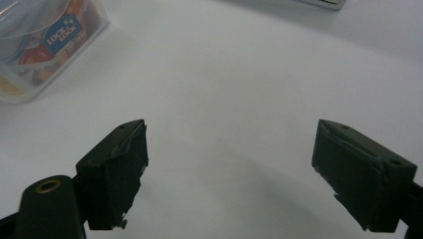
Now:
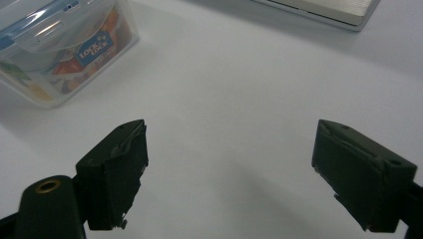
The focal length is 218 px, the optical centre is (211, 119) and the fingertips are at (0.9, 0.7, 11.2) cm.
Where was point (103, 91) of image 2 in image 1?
[76, 80]
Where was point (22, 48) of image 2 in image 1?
out of view
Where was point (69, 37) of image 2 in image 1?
[32, 20]
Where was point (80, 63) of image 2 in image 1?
[48, 50]
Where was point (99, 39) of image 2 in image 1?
[66, 23]
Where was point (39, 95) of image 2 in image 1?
[6, 89]
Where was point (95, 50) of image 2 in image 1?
[63, 35]
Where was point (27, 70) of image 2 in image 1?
out of view
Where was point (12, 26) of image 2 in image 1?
out of view
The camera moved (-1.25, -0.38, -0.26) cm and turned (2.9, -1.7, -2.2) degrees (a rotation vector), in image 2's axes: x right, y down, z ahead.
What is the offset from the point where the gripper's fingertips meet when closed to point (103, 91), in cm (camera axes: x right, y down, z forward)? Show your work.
In image 1: (76, 80)
Lens distortion: small
Corrected for the turn = (76, 80) rotated by (-2.9, 1.7, 2.2) degrees = (87, 87)
Disparity in x = 87 - 103 = -16 px
Pixels from centre = 87 - 211 = -124 px
Depth = (focal length * move right - pixels from centre * move ahead) / disparity = (218 * (-1.25) - (-124) * (-0.26)) / (-16) = (-272.5 - 32.24) / (-16) = -304.74 / (-16) = 19.0 cm
Right of the camera = (x - centre x) * depth / focal length = (103 - 211) * 19.0 / 218 = -9.4 cm
Down from the camera = (y - centre y) * depth / focal length = (91 - 119) * 19.0 / 218 = -2.4 cm
From the fingertips = (right, down, depth) - fingertips = (-9.4, -2.4, 19.0) - (0.9, 0.7, 11.2) = (-10.3, -3.1, 7.8) cm
If I closed now, would that point be between the fingertips? no
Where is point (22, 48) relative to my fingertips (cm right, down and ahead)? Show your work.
In image 1: out of view, so can't triangulate
Depth by eye ~ 13.3 cm
Right of the camera = (x - centre x) * depth / focal length = (22 - 211) * 13.3 / 218 = -11.5 cm
Down from the camera = (y - centre y) * depth / focal length = (48 - 119) * 13.3 / 218 = -4.3 cm
From the fingertips = (right, down, depth) - fingertips = (-11.5, -4.3, 13.3) - (0.9, 0.7, 11.2) = (-12.4, -5.0, 2.1) cm
If I closed now, would that point be between the fingertips? no
